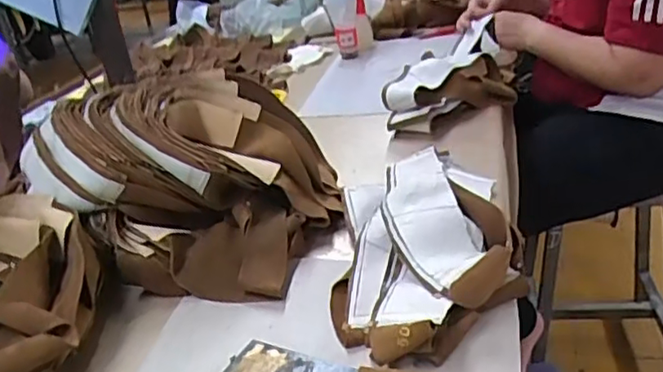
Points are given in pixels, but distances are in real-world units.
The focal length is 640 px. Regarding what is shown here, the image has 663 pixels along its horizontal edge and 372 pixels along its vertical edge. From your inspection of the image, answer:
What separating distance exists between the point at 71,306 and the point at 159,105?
292mm

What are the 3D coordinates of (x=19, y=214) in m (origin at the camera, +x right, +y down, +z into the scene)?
(-0.368, 0.034, 0.750)

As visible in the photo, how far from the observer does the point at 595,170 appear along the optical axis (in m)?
1.21

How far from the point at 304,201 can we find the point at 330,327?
0.19 metres

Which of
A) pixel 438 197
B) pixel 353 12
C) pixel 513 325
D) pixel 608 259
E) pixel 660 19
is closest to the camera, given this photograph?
pixel 513 325

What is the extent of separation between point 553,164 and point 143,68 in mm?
1029

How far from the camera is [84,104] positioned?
2.679 ft

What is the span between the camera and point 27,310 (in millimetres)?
640

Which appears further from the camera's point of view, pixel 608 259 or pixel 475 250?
pixel 608 259

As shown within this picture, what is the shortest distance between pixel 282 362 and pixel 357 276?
0.14 meters

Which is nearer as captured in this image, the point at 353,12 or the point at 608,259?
the point at 353,12

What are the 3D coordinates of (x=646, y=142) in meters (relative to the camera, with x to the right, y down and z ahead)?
(0.588, -0.082, 1.190)

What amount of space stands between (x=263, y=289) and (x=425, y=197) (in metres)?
0.21

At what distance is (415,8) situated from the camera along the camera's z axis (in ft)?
5.31

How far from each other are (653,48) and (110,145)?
2.930 feet

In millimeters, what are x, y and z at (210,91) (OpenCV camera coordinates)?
(-172, -134, 902)

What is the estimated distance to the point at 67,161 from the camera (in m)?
0.77

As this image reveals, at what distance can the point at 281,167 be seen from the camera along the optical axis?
0.84 meters

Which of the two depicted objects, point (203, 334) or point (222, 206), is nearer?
point (203, 334)

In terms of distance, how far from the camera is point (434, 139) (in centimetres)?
110.9

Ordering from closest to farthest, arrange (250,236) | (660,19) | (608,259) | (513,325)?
(513,325), (250,236), (660,19), (608,259)

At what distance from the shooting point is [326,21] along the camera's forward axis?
163.0 centimetres

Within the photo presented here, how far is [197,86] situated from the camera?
0.90 m
